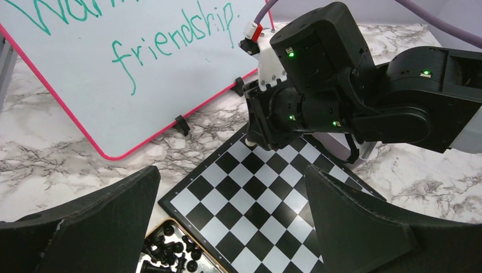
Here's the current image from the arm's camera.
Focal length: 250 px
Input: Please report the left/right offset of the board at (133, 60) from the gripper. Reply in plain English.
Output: Lining my fingers up with the board at (133, 60) takes a sideways move of 157 mm left.
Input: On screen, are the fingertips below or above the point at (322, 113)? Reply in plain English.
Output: The fingertips appear below the point at (322, 113) in the image.
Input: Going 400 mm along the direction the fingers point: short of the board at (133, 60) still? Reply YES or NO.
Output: NO.
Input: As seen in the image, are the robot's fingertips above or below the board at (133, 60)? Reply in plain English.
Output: In the image, the robot's fingertips are below the board at (133, 60).
